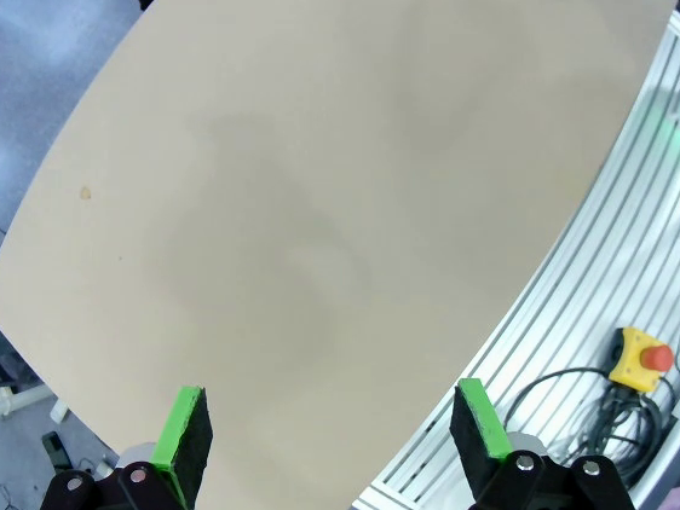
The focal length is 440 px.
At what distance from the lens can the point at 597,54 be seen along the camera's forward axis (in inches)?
17.66

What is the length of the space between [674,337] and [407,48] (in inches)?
23.77

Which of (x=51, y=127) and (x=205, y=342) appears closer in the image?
(x=205, y=342)

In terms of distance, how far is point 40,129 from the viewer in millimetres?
1465

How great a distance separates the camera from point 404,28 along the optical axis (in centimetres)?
46.9

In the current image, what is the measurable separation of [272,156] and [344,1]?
8.48 inches

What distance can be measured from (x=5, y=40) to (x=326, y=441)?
232.0 cm

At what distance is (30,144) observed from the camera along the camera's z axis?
1468 millimetres

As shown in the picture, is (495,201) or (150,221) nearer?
(495,201)

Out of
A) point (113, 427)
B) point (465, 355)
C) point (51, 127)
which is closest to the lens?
point (465, 355)

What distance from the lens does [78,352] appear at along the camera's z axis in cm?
49.3

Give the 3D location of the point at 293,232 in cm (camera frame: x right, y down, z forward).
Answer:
(-5.0, -2.4, 47.3)

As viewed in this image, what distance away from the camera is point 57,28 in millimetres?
1477

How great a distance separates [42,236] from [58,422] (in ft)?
4.427

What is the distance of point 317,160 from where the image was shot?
47.3 cm

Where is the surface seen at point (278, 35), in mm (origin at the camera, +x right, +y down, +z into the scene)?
(-72, -265, 481)

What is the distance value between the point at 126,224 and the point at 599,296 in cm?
65.9

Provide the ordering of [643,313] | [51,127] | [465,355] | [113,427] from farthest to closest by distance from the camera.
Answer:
[51,127], [643,313], [113,427], [465,355]

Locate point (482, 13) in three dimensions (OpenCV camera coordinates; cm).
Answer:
(17.4, -29.6, 46.2)

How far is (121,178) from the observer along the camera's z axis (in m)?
0.493

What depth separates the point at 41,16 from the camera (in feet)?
4.894

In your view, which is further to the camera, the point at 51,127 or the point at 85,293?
the point at 51,127

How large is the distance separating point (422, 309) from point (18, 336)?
553mm
